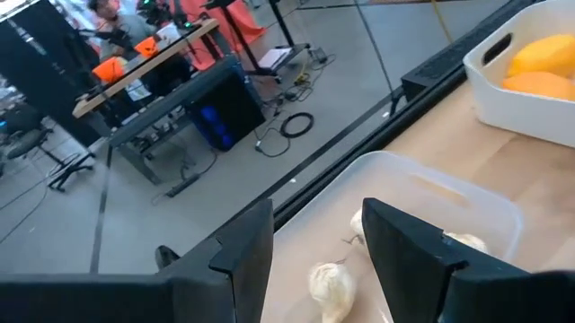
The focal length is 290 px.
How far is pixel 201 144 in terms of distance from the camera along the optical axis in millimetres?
2685

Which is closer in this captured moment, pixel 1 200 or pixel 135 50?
pixel 135 50

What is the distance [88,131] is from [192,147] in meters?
2.111

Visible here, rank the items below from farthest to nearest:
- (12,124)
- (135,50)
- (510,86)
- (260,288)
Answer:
1. (12,124)
2. (135,50)
3. (510,86)
4. (260,288)

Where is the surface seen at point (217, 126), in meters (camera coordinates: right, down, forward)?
(-0.568, -0.295, 2.296)

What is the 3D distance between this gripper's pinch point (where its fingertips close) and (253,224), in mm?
34

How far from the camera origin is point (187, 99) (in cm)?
221.9

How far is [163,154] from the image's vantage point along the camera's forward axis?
2901 millimetres

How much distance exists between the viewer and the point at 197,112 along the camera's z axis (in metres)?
2.185

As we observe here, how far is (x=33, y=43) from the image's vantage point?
3262 millimetres

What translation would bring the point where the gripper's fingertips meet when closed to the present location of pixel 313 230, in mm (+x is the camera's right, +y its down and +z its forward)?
(11, 42, 160)

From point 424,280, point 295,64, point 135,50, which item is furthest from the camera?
point 295,64

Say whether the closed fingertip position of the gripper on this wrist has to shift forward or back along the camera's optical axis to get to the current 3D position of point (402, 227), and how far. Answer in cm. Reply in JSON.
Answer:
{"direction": "back", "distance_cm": 3.1}

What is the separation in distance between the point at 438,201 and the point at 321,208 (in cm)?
12.8

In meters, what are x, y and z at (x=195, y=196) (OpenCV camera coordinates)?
(-0.683, 0.236, 2.101)

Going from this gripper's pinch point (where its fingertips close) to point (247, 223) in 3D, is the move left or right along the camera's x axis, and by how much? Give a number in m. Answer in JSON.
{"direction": "left", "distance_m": 0.022}

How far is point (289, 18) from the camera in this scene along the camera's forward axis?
392.3 cm

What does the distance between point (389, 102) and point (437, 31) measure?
2.966ft

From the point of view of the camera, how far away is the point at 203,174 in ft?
7.484

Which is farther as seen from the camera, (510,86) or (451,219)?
(510,86)

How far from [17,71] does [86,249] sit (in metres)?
2.551

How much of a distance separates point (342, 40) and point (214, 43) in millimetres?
1328

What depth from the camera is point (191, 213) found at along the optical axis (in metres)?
1.986

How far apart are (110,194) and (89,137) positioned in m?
1.576

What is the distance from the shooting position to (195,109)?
7.095 feet

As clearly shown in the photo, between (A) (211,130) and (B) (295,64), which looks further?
(B) (295,64)

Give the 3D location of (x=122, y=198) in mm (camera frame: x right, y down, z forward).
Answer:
(-1505, 310, 2601)
